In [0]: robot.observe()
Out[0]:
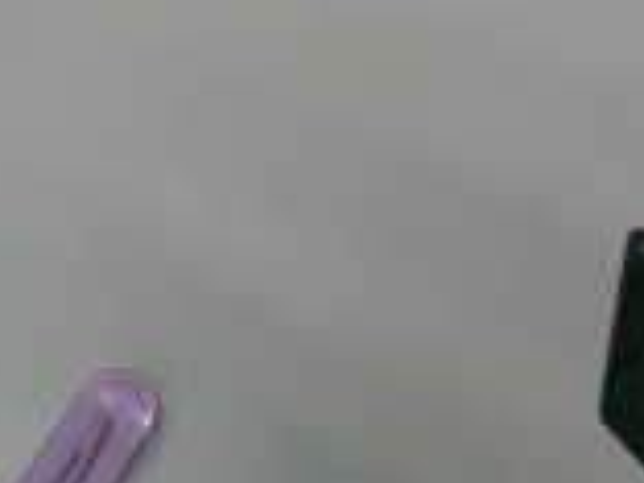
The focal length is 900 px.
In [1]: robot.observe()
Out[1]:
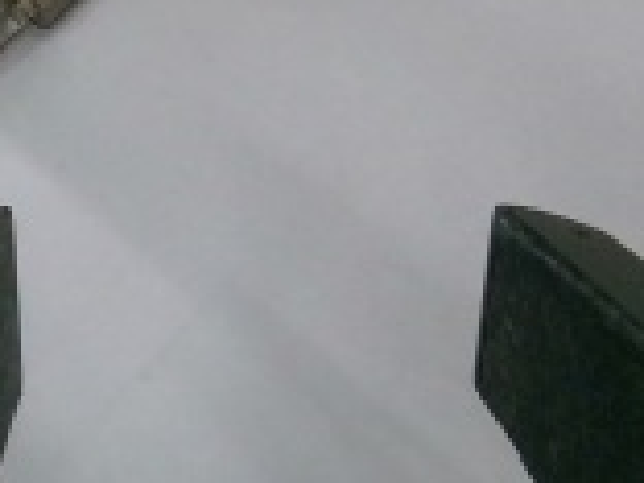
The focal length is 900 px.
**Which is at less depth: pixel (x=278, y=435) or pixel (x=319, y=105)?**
Pixel (x=278, y=435)

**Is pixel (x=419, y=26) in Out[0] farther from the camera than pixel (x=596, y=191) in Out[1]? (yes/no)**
Yes

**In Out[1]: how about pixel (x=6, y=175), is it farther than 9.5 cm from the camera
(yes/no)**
Yes

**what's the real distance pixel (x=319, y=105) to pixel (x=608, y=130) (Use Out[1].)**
~5.4 cm

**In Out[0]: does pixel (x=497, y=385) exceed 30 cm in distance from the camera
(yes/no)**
No

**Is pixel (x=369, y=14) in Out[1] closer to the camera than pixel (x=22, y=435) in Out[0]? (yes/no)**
No

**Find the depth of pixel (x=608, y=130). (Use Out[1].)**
~17.9 cm

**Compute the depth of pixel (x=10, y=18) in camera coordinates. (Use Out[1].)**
~18.9 cm

